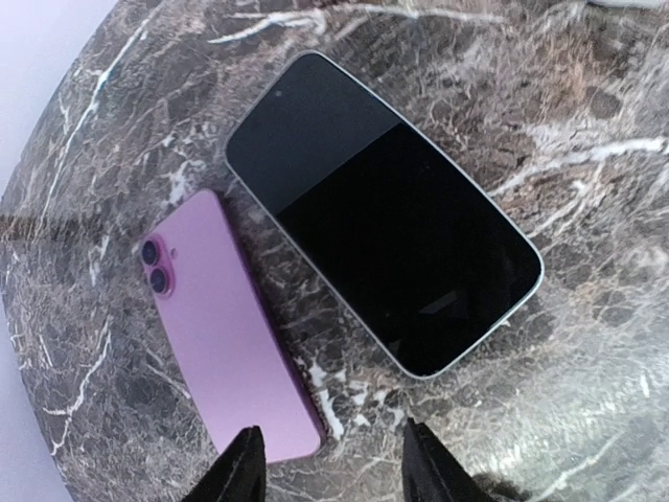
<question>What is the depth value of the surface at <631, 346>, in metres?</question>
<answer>about 0.104 m</answer>
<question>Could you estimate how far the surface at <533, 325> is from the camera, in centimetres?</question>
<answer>about 12.3 cm</answer>
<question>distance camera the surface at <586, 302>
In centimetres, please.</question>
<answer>about 11.4 cm</answer>
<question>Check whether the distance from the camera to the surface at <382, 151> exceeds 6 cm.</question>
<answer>yes</answer>
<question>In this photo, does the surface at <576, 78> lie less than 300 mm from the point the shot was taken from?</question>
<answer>yes</answer>
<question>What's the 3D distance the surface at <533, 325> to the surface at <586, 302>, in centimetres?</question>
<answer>about 2.4 cm</answer>
